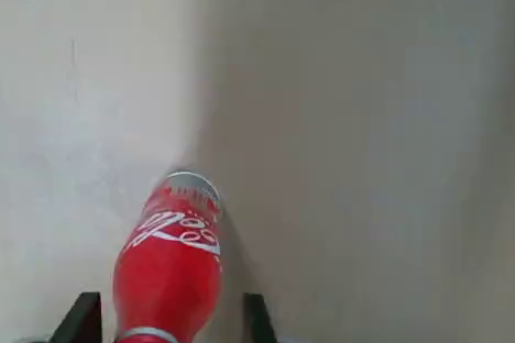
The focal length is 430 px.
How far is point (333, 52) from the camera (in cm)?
27.5
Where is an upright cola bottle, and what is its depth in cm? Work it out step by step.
Location: (170, 255)
Opposite edges: (114, 296), (213, 310)
Apparent size = √((213 - 114)² + (310 - 296)²) = 100 px
Real size ≈ 4.2 cm
Depth = focal length · real size / apparent size = 430 · 4.2 / 100 = 18.1 cm
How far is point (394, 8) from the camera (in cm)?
26.5
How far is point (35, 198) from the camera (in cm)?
31.5
